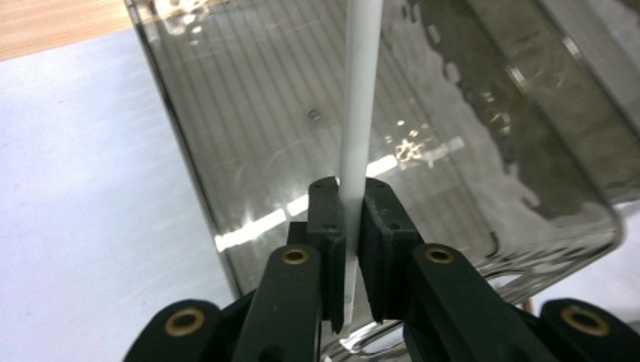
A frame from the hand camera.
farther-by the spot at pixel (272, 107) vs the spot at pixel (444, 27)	1.3in
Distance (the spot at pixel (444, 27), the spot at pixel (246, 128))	5.1in
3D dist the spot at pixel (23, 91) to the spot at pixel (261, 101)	5.7in
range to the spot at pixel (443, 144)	8.6in
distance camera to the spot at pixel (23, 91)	7.9in
